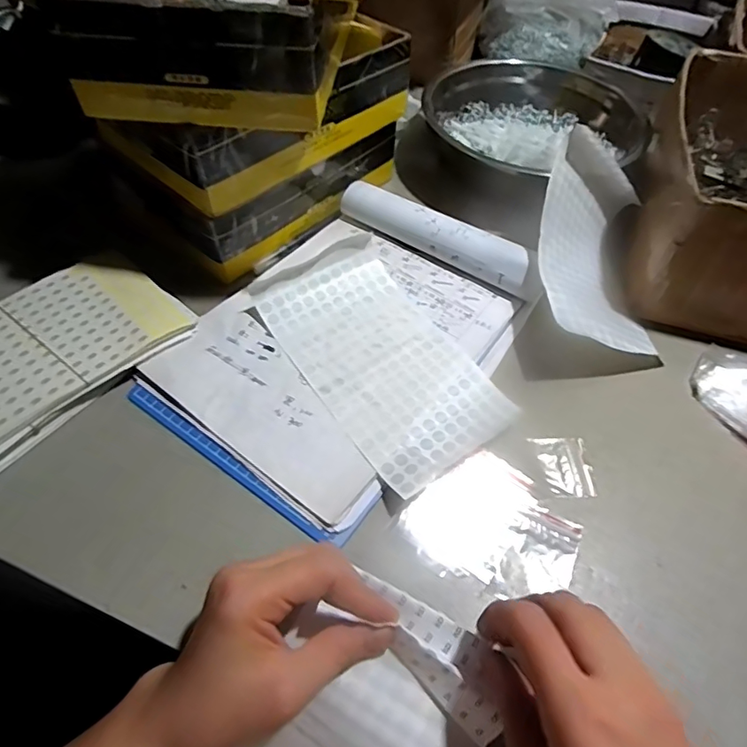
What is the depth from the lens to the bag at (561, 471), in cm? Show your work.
Edge pixels: (527, 439), (595, 496)
Real size parallel to the image plane ≈ 6.8 cm
Size in pixels = sqrt((595 - 527)^2 + (496 - 439)^2) = 89 px
Focal length ≈ 520 px
Depth = focal length * real size / size in pixels = 520 * 6.8 / 89 = 39.7 cm
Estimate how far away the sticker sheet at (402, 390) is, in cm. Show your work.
Edge pixels: (309, 270), (461, 461)
Real size parallel to the image plane ≈ 20.4 cm
Size in pixels = sqrt((461 - 309)^2 + (461 - 270)^2) = 244 px
Depth = focal length * real size / size in pixels = 520 * 20.4 / 244 = 43.5 cm
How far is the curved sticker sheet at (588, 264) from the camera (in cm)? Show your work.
Edge pixels: (579, 124), (607, 347)
Real size parallel to the image plane ≈ 20.2 cm
Size in pixels = sqrt((607 - 579)^2 + (347 - 124)^2) = 225 px
Depth = focal length * real size / size in pixels = 520 * 20.2 / 225 = 46.7 cm
